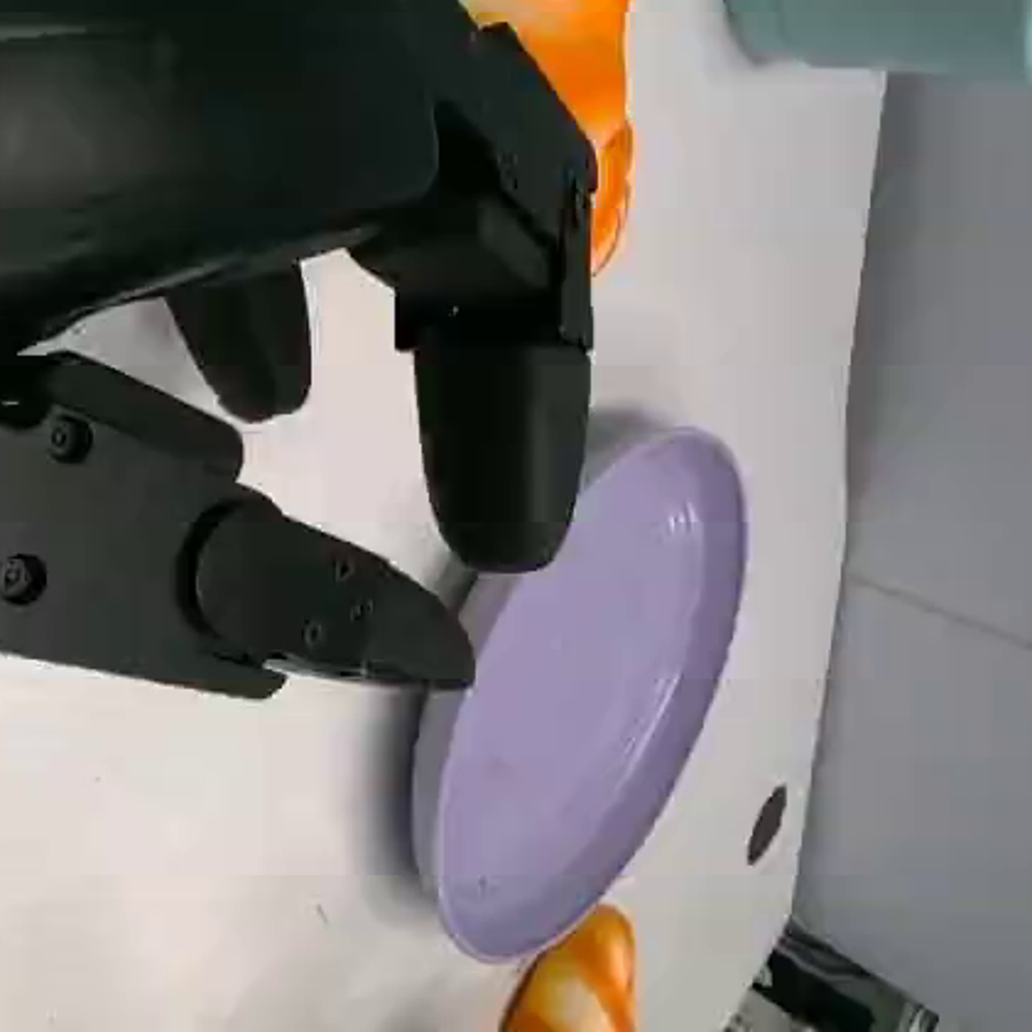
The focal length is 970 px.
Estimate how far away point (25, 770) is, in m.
0.195
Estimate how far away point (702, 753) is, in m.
0.503
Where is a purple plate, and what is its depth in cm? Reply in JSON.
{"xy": [599, 717], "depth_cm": 38.5}
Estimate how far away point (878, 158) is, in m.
0.480
